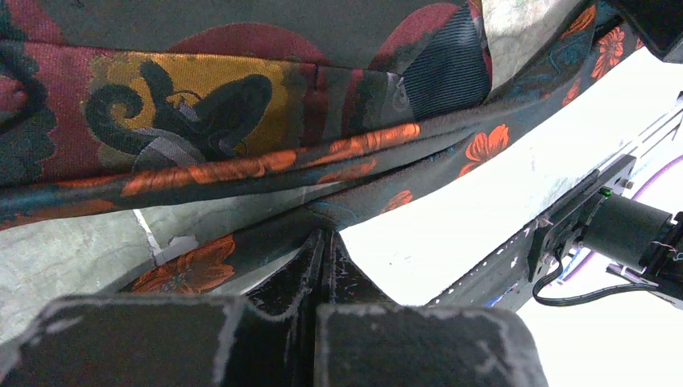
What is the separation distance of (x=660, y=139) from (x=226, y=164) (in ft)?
1.99

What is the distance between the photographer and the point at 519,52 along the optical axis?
187mm

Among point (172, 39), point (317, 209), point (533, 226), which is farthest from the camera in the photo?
point (533, 226)

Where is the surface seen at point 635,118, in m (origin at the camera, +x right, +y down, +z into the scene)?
(0.314, -0.082, 0.366)

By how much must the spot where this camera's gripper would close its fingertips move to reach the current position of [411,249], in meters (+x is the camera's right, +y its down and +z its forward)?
(0.047, 0.014, 0.052)

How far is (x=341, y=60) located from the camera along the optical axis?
0.12 m

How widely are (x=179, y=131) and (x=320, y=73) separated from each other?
0.05m

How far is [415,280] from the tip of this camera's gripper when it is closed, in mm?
94

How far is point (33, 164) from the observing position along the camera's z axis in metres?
0.08

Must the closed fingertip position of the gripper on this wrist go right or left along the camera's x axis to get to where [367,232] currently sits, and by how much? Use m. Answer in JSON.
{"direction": "right", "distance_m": 0.019}

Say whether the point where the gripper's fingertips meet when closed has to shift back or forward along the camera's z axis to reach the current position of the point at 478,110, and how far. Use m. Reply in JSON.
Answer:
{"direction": "forward", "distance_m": 0.021}

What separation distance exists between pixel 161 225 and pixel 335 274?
0.190 feet

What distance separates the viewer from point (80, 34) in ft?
0.25

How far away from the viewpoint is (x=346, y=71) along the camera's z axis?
0.12 m

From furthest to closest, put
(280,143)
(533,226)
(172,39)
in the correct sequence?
(533,226)
(280,143)
(172,39)

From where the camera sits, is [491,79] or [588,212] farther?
[588,212]

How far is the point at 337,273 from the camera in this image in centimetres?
9.5

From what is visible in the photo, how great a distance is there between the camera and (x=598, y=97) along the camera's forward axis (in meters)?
0.28

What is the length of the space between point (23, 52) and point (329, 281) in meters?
0.08

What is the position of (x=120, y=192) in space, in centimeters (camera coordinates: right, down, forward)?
(-5.8, -0.1, 9.1)

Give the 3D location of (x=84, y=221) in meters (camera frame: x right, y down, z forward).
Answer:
(-0.070, 0.007, 0.095)

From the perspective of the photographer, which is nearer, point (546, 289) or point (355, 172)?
point (355, 172)

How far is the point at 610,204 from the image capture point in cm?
33.9

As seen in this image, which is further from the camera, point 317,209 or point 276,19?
point 317,209

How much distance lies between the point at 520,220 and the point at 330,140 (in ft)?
0.73

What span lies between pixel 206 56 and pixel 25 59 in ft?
0.12

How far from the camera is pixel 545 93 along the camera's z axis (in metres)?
0.20
